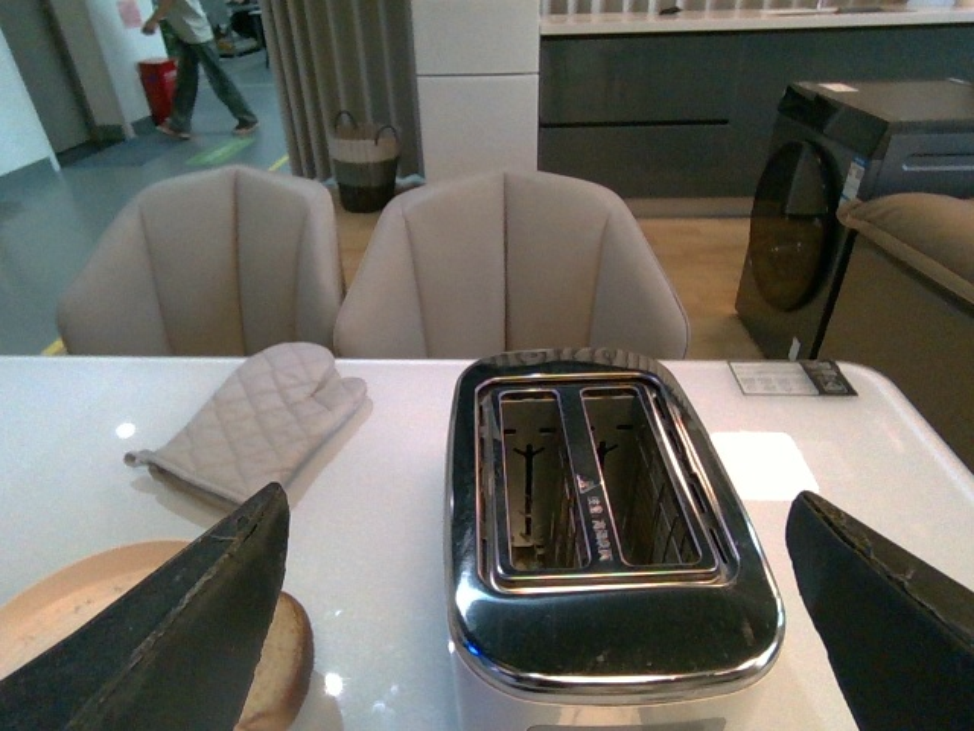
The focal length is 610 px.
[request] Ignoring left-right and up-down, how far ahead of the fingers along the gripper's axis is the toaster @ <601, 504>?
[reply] 6.4 in
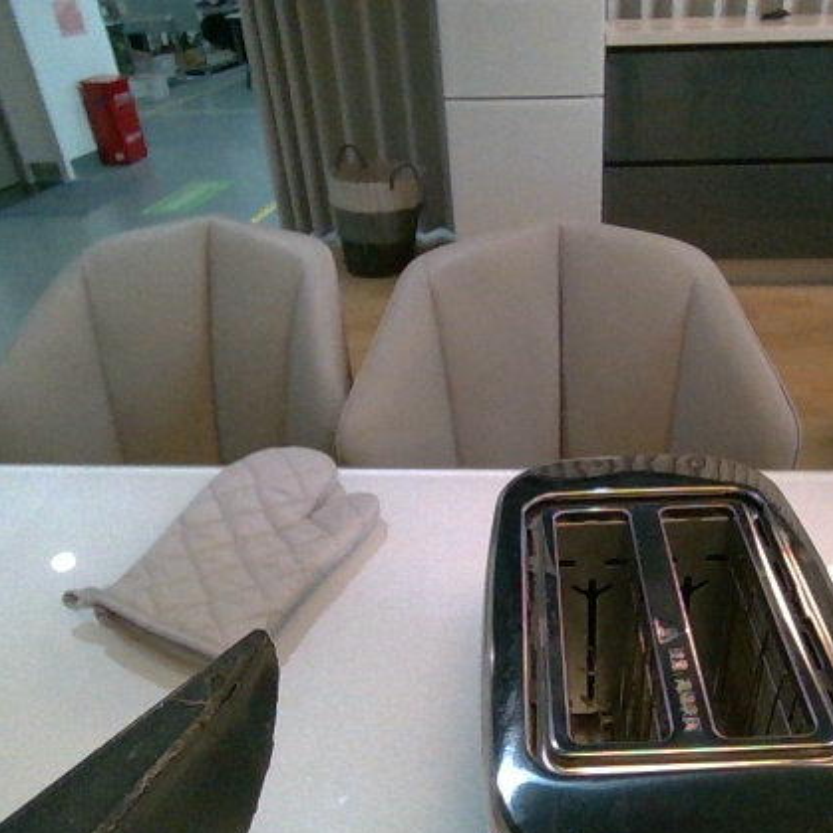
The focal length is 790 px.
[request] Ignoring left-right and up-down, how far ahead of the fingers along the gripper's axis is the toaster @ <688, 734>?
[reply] 5.0 in
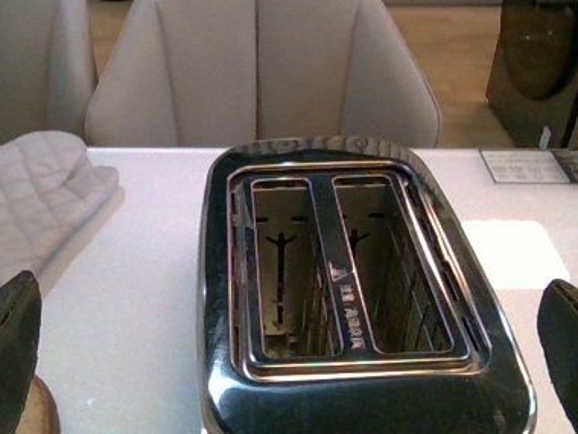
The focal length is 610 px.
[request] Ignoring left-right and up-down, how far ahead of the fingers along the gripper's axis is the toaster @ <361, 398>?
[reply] 3.9 in
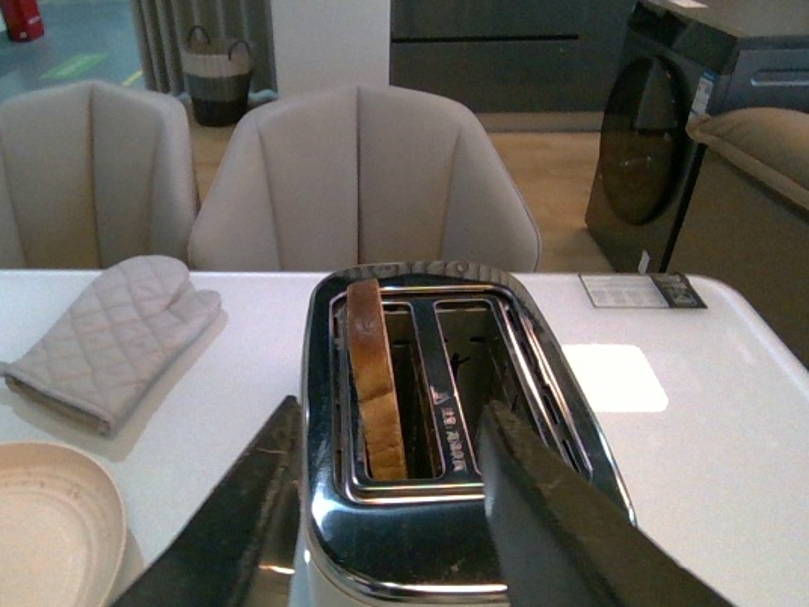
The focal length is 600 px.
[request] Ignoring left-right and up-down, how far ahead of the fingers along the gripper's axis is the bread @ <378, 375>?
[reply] 6.3 in
